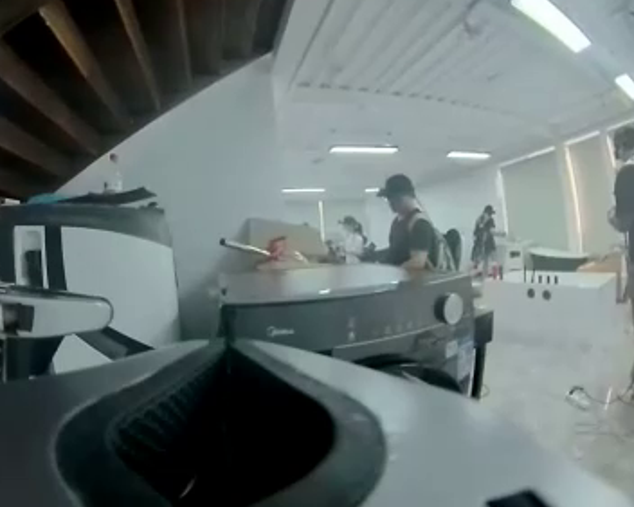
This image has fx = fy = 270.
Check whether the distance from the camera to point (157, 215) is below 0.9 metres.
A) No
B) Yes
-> B
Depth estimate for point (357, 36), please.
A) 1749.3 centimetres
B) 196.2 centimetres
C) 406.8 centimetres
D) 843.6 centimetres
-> B
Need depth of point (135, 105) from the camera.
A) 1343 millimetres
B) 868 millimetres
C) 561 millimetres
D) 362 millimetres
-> A
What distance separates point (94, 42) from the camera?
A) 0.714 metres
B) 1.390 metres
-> A
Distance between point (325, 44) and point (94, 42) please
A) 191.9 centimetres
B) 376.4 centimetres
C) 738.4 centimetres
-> A
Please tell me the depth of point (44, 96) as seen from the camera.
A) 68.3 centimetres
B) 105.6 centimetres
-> A
